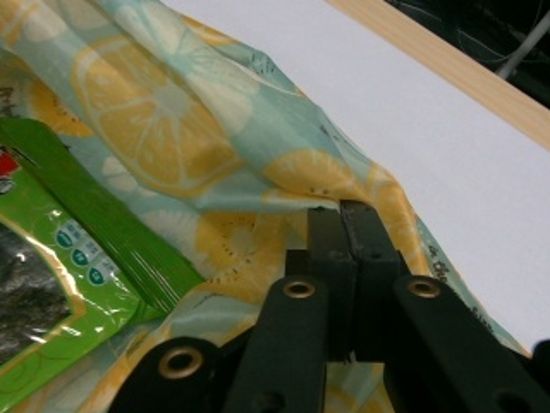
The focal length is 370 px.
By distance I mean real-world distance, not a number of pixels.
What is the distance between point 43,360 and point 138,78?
0.301 feet

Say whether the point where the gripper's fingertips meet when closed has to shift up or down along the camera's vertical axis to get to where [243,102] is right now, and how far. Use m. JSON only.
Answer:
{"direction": "up", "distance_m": 0.035}

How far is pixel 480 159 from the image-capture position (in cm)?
24.0

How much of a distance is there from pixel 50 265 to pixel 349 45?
0.796 ft

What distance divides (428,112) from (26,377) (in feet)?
0.846

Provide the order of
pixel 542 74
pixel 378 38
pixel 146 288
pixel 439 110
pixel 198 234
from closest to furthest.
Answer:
pixel 146 288 < pixel 198 234 < pixel 439 110 < pixel 378 38 < pixel 542 74

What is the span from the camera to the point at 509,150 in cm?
25.1

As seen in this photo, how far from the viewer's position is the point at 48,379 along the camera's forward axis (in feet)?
0.389

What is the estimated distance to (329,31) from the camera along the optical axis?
0.283m

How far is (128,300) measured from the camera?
13.2 centimetres

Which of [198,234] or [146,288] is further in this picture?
[198,234]

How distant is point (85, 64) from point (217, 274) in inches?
3.43

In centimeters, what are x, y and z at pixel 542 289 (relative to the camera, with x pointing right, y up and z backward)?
(14.8, -4.6, -19.4)

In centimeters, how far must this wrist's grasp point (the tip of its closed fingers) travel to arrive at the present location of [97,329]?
8.5

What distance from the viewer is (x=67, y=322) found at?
12.8 centimetres

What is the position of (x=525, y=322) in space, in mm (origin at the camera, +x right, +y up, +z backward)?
(129, -60, -181)

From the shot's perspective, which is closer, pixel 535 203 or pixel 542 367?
pixel 542 367

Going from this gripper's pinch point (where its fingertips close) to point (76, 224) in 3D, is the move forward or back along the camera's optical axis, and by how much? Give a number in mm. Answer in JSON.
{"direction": "forward", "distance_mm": 31}

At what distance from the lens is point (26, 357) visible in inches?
4.78

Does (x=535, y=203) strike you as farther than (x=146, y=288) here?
Yes

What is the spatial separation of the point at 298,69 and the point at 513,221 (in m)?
0.168

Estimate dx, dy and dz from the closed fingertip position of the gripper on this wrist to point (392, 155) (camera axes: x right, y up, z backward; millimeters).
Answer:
(55, 40, -115)

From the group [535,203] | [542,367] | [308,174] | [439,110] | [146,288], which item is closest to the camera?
[542,367]

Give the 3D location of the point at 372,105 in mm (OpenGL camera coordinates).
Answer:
(66, 68, -247)

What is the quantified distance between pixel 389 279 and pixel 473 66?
1.124 feet

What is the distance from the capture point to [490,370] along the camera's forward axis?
1.90 inches

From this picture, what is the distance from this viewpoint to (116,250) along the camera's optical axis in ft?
0.469
